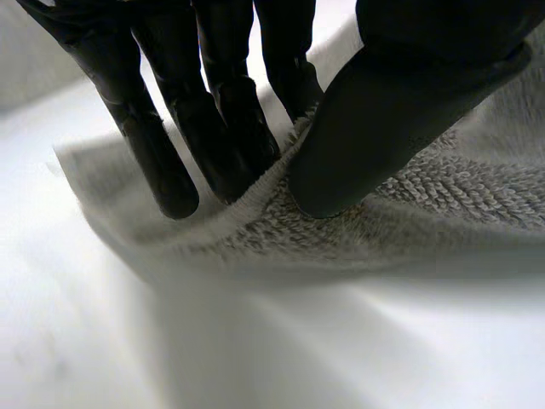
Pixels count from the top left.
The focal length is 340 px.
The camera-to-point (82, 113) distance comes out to 21.0 inches.
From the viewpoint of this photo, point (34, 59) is 22.2 inches away.
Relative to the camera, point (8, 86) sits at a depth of 21.9 inches.
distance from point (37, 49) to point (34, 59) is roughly 0.6 inches
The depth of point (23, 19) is 21.2 inches.
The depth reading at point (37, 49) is 22.2 inches.
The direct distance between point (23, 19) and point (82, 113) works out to 7.2 inches.
